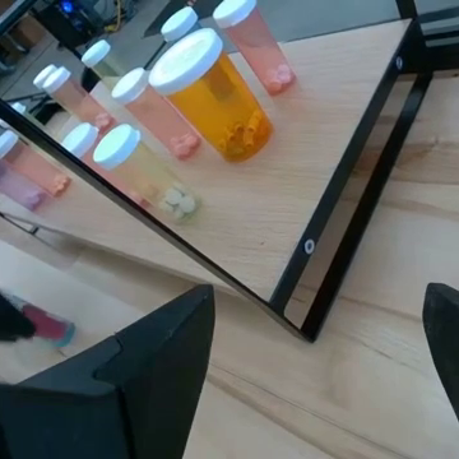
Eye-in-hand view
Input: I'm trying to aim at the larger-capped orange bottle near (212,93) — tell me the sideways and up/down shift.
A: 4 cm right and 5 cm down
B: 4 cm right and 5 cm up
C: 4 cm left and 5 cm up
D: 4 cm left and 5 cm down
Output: C
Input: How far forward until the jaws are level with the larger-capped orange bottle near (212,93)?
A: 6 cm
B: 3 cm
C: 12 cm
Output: C
